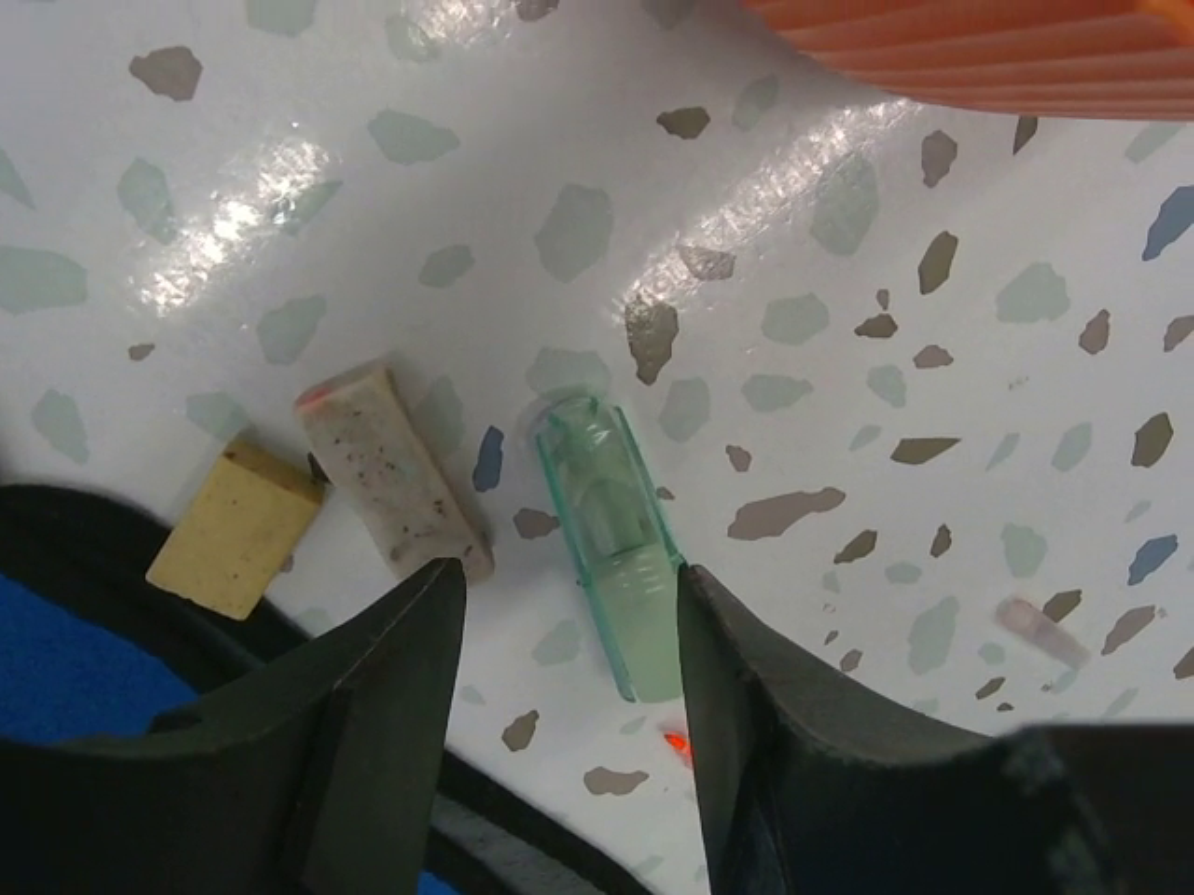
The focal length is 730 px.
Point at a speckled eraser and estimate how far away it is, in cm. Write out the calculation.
Pixel: (366, 446)
Opposite edges: (357, 507), (435, 463)
Apparent span = √((435 - 357)² + (507 - 463)²) = 90 px
Real span ≈ 1.9 cm
Distance = focal length · real span / apparent span = 730 · 1.9 / 90 = 15.4 cm
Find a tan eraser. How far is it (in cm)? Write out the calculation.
Pixel: (254, 504)
Opposite edges: (194, 601), (283, 461)
Apparent span = √((283 - 194)² + (601 - 461)²) = 166 px
Real span ≈ 3.4 cm
Distance = focal length · real span / apparent span = 730 · 3.4 / 166 = 15.0 cm
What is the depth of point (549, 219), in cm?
14.6
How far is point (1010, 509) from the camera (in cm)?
19.9
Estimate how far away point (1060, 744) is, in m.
0.03
